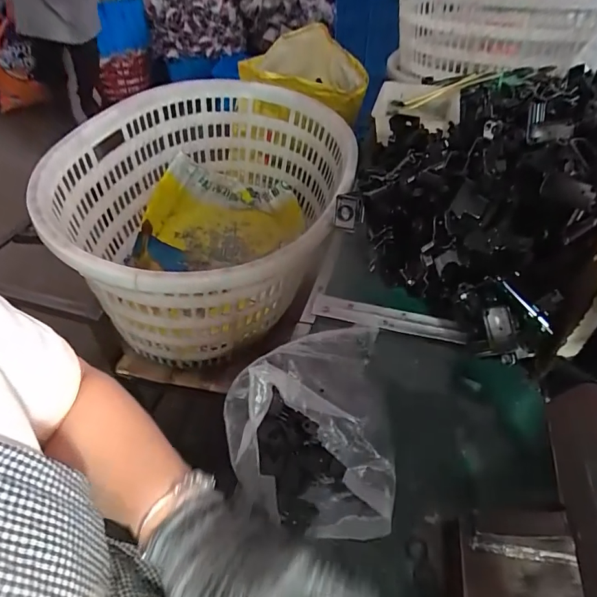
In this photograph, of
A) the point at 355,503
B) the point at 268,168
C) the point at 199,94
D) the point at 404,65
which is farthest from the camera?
the point at 404,65

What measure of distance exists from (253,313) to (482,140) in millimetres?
432

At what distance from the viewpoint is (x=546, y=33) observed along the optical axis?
0.953m

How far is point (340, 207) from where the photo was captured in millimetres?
626

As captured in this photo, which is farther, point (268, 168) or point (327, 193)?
point (268, 168)

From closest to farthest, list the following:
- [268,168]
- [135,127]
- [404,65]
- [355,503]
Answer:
1. [355,503]
2. [135,127]
3. [268,168]
4. [404,65]

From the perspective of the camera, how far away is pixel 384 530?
14.00 inches

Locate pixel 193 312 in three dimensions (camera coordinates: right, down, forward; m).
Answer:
(-0.156, 0.021, 0.637)

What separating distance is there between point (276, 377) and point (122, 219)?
67.4cm

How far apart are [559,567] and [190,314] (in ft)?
1.677

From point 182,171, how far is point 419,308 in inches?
28.99

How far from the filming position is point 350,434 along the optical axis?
1.210 ft

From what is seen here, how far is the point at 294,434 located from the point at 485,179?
0.349 metres

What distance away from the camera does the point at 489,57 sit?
3.583 ft

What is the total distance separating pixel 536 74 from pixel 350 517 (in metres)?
0.964

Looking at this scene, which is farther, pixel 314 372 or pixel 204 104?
pixel 204 104

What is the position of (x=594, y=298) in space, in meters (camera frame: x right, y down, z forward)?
(0.265, 0.000, 0.381)

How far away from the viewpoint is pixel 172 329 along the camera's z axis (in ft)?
2.219

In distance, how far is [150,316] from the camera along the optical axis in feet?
2.163

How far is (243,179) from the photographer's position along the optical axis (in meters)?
1.166

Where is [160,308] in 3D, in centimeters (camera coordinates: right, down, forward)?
(-20.3, 1.5, 63.0)

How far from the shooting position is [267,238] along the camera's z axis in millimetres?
1105

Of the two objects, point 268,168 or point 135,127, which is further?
point 268,168
